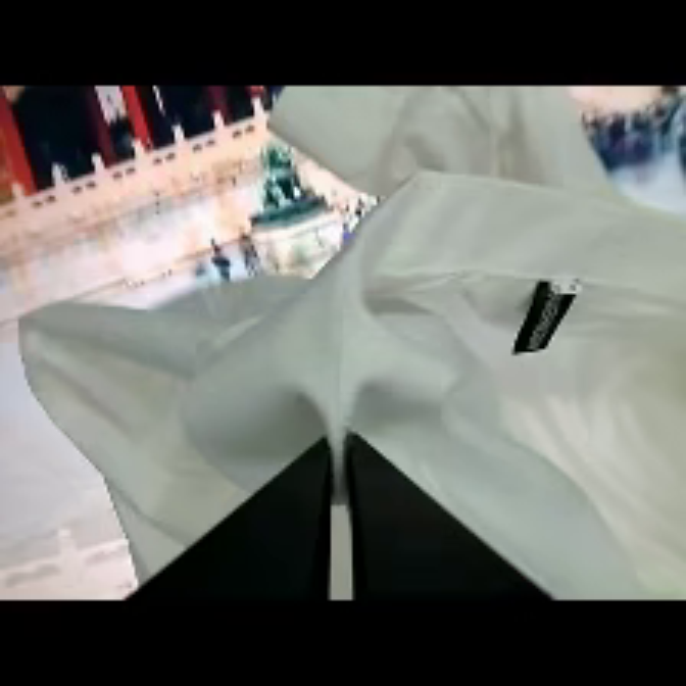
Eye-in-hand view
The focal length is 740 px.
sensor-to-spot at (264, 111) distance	38.4 centimetres
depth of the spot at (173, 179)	38.7 centimetres
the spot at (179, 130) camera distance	38.8 centimetres
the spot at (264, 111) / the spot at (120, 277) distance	11.7 centimetres
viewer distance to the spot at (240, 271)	39.1 centimetres
